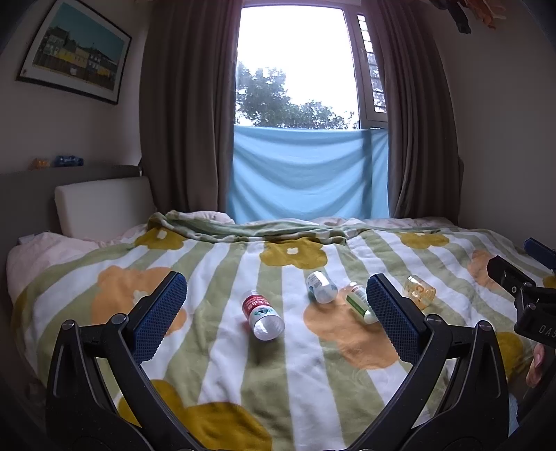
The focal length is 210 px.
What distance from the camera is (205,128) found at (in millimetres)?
1058

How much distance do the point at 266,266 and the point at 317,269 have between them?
0.545 ft

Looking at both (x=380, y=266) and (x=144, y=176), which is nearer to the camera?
(x=380, y=266)

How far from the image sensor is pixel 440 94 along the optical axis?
40.10 inches

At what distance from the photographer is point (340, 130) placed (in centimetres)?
130.1

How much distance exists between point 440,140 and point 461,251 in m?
0.910

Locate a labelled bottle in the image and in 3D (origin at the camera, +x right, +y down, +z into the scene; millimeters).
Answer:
[262,314], at (-30, 188, 369)

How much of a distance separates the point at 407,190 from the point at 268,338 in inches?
48.52

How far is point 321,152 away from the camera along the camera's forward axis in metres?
1.320

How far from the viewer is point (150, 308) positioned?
0.075 meters

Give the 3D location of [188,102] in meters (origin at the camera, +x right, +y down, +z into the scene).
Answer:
(-0.504, -0.625, 1.015)

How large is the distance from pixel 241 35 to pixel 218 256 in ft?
4.985

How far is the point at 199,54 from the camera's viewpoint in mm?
958

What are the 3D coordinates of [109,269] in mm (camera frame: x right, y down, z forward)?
(-460, 152, 436)

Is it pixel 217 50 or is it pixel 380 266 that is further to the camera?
pixel 217 50

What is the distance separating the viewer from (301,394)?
9.17 inches

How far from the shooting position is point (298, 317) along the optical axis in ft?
1.455
